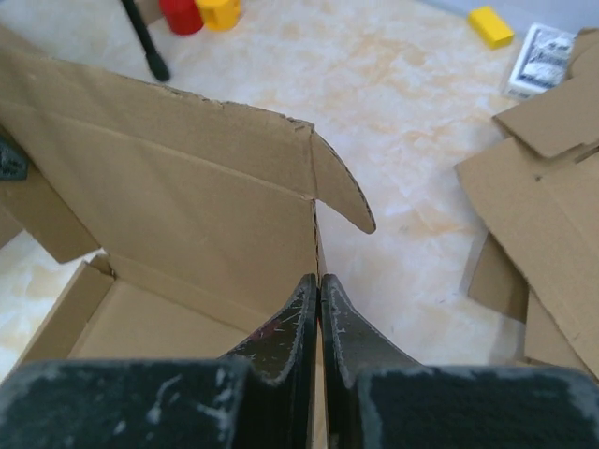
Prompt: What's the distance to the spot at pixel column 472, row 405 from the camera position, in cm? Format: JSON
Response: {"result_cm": 3.0}

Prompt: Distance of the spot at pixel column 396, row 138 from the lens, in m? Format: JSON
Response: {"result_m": 0.371}

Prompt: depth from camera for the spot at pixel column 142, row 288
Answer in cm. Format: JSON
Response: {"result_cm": 31.6}

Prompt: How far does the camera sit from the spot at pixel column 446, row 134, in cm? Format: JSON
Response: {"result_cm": 36.9}

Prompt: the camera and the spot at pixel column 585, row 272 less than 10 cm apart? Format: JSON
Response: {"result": false}

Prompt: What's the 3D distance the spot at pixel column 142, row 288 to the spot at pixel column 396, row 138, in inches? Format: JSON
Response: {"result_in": 9.9}

